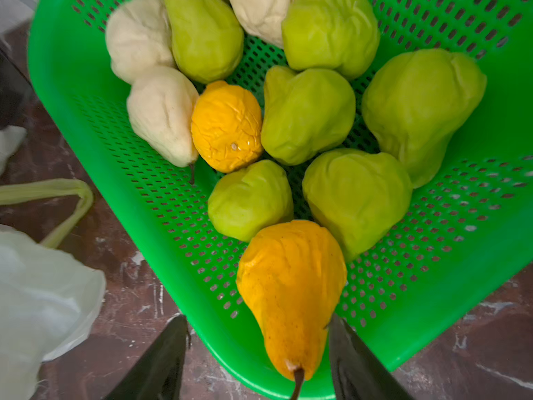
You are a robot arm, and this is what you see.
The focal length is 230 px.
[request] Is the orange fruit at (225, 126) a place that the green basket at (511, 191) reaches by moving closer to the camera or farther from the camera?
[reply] Farther.
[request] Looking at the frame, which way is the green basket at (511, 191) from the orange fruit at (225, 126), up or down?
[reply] Down.
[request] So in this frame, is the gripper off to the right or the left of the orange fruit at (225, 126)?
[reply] Right.
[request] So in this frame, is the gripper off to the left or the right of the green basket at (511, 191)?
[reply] Left.
